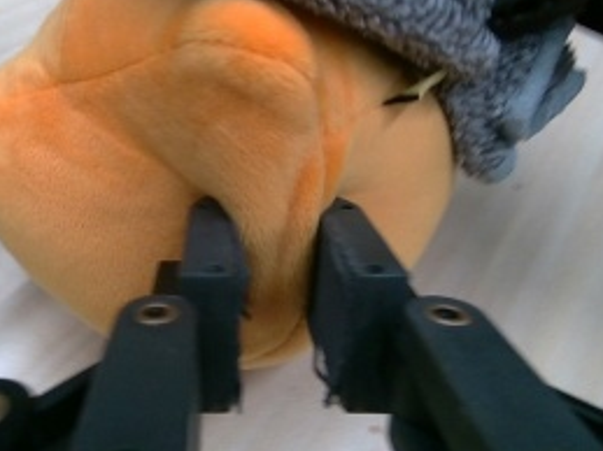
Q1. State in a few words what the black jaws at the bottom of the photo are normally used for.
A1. gripping and holding objects

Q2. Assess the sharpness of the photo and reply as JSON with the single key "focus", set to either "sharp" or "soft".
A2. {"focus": "soft"}

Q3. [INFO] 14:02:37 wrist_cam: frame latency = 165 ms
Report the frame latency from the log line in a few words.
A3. 165 ms

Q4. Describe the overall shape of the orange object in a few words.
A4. rounded and bulging

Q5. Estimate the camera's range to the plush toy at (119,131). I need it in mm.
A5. 95mm

